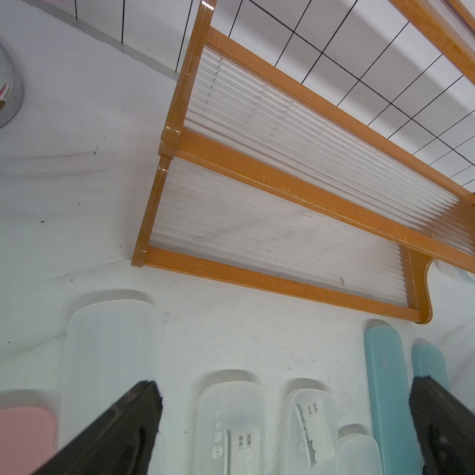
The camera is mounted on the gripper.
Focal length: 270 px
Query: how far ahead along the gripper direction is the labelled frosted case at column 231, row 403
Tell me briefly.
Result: Estimated 12.4 cm.
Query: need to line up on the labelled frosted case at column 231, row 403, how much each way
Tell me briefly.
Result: Just 4.9 cm left and 19.8 cm down.
